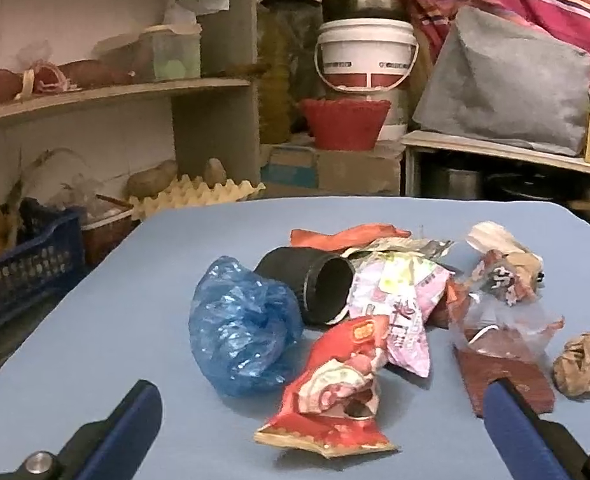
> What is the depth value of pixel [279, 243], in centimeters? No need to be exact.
48 centimeters
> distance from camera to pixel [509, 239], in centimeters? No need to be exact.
37 centimeters
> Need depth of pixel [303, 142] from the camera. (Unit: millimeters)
1103 millimeters
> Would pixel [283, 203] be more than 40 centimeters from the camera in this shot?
Yes
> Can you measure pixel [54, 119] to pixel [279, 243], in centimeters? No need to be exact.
59 centimeters
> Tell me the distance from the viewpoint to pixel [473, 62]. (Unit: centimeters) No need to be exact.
88 centimeters
